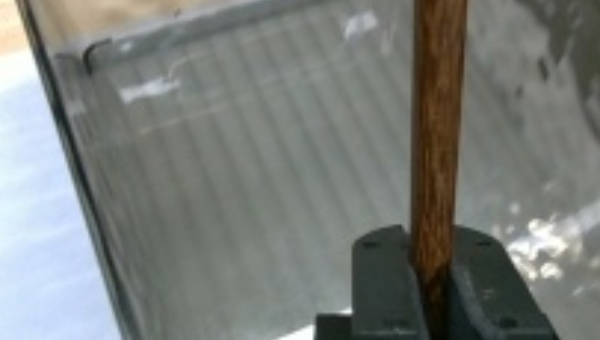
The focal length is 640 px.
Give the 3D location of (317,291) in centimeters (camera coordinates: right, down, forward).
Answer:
(0.7, 4.2, 22.0)

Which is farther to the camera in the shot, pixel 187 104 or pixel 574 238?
pixel 187 104

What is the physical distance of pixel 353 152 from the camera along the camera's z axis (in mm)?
246

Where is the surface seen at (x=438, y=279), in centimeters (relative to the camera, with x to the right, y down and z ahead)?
(2.1, 1.6, 9.3)

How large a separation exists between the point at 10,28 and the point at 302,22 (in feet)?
0.389

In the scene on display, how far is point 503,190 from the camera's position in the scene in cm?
23.6

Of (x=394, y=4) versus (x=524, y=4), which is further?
(x=394, y=4)

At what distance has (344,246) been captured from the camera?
0.228 meters

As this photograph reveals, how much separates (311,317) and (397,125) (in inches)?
3.28

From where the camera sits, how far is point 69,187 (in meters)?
0.242

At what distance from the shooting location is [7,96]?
26.1cm

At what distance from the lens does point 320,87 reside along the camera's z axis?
0.852 feet

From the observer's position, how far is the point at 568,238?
22.6 cm

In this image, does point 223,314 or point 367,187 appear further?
point 367,187

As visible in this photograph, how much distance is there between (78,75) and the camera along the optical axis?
26.2cm

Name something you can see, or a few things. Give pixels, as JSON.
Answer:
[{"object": "thin brown wooden stick", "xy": [441, 72]}]

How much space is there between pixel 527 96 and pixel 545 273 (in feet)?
0.218

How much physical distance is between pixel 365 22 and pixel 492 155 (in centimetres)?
7.9
